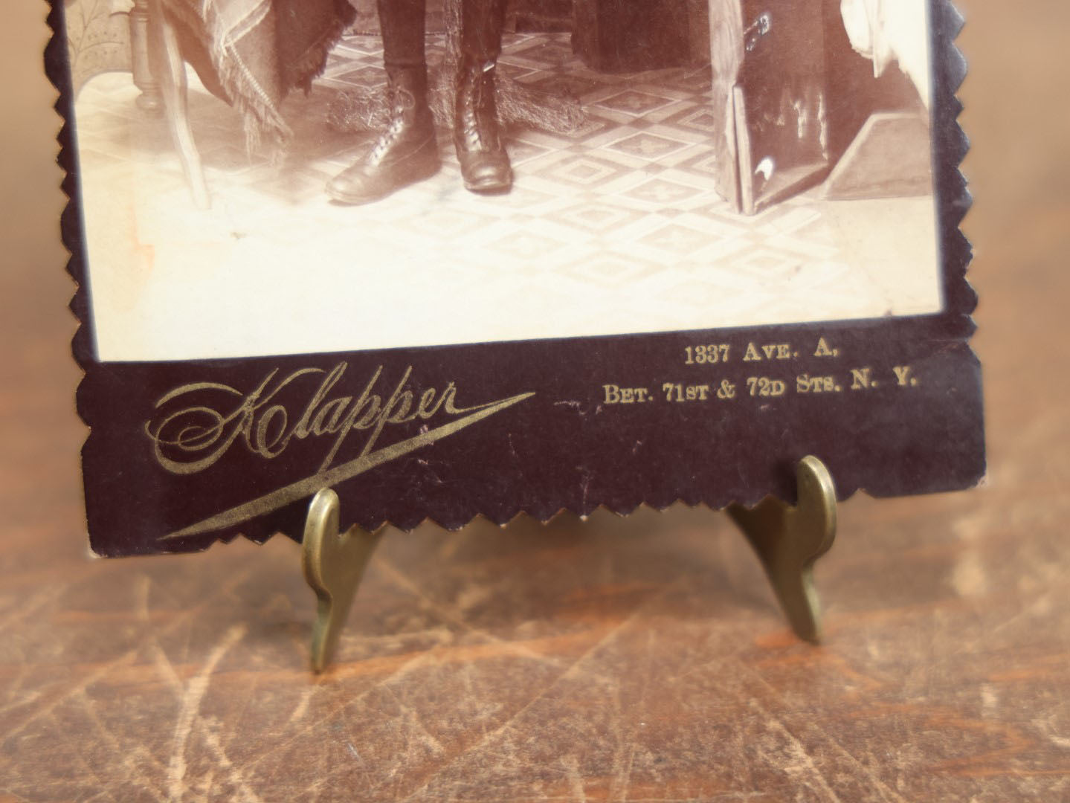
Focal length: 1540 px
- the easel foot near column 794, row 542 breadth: 1.0 cm.
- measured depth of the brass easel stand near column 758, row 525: 19.4 cm.
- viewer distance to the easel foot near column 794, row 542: 18.5 cm.
